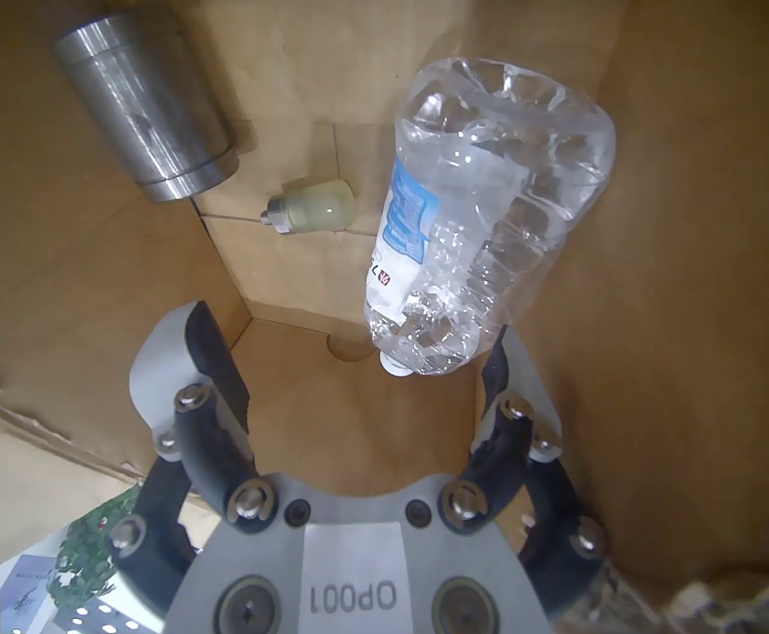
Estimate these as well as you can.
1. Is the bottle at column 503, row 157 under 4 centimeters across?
Nope.
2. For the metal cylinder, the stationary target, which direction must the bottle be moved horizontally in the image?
left
